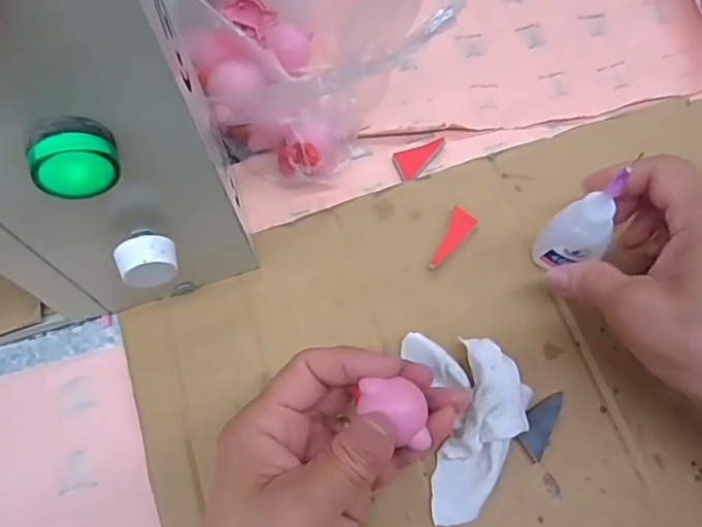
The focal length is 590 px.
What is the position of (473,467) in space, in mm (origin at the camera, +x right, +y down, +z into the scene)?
(61, 101, 285)

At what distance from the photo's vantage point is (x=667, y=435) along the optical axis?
0.293 m

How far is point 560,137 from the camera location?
0.369 metres

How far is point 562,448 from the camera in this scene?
0.293m

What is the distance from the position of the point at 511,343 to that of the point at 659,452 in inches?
3.56

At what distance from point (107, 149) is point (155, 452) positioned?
0.169 meters

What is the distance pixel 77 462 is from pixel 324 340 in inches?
5.57

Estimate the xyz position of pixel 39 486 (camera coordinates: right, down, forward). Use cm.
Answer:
(-15.9, 11.4, 30.1)

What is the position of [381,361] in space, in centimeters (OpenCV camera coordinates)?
(1.3, 4.1, 24.5)

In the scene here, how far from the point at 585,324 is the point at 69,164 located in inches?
10.21

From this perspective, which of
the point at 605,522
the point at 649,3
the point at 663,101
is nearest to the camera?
the point at 605,522

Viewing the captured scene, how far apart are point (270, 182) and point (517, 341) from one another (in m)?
0.175

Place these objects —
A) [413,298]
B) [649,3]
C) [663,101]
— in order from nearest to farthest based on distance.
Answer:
[413,298] → [663,101] → [649,3]

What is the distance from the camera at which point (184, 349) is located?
32.0 cm

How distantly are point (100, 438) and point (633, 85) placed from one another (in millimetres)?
385

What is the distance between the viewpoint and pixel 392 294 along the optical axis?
0.332 metres

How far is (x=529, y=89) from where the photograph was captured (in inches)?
15.27

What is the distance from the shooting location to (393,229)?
0.346 meters

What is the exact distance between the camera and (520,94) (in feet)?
1.267

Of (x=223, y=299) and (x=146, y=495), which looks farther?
(x=223, y=299)

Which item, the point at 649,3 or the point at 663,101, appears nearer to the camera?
the point at 663,101

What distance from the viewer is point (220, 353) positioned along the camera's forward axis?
318 millimetres

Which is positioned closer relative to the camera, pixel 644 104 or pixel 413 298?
pixel 413 298
